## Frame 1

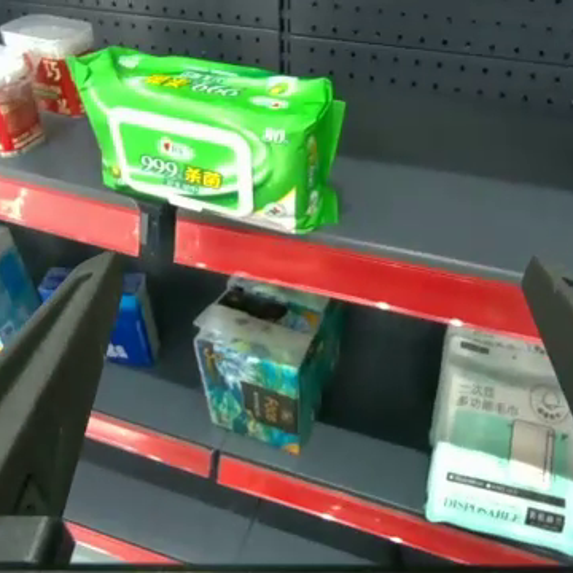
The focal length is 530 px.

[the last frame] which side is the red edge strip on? Left
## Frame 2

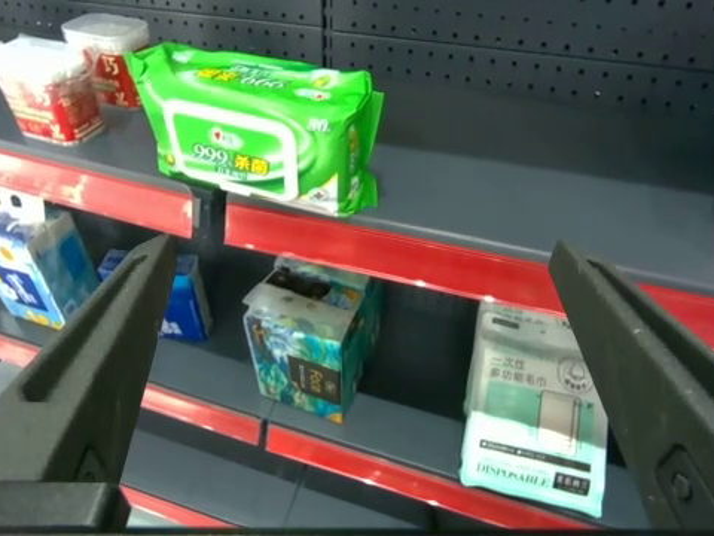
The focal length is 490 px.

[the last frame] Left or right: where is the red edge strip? Left
